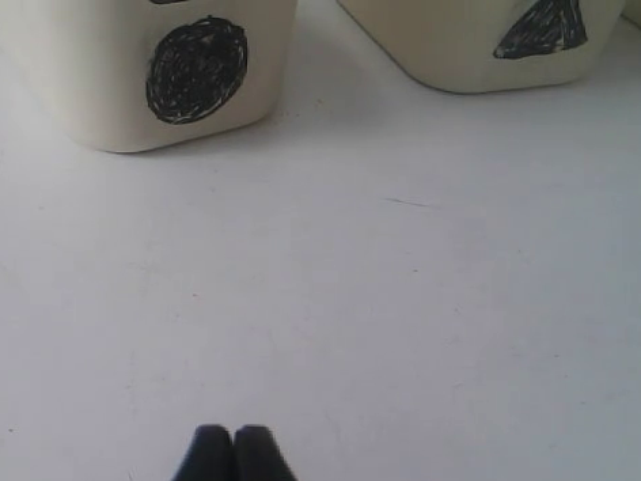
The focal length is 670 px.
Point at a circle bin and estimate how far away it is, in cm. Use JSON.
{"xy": [145, 69], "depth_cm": 36.8}
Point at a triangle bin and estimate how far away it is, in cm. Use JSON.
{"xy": [497, 41], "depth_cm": 45.9}
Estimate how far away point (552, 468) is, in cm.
26.8
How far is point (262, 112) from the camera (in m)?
0.440
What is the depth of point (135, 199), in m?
0.386
